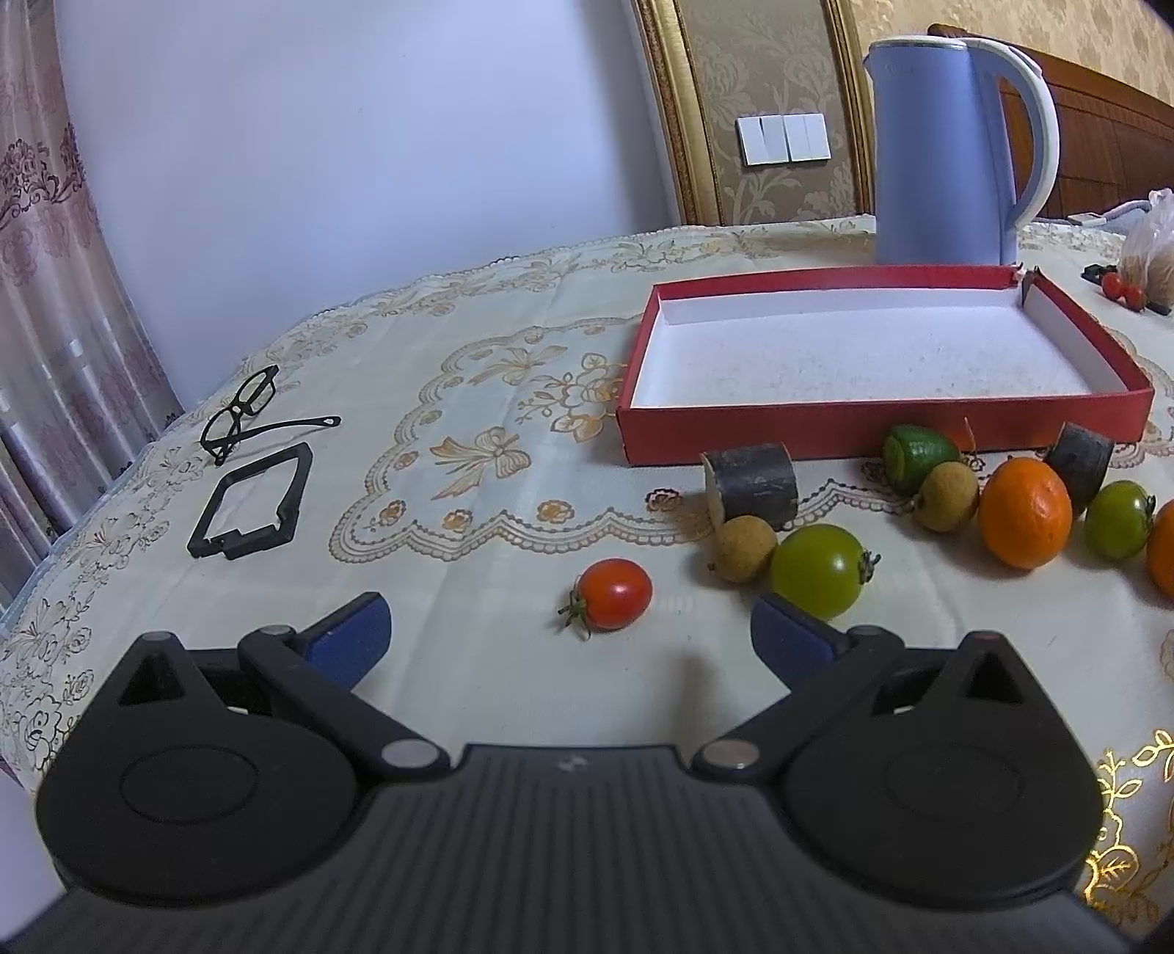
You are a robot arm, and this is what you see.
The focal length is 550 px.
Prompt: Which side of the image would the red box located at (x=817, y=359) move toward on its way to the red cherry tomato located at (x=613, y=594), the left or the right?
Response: left

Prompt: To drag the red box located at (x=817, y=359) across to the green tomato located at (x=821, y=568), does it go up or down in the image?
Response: down

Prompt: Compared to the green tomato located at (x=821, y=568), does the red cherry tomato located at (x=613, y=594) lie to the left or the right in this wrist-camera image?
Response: left

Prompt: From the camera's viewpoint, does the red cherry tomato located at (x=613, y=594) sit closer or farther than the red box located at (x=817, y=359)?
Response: closer

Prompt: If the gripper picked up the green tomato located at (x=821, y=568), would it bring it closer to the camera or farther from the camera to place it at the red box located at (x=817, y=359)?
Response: farther

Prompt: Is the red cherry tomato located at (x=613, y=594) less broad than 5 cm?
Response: yes

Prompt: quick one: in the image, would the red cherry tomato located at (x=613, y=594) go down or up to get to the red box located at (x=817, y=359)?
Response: up

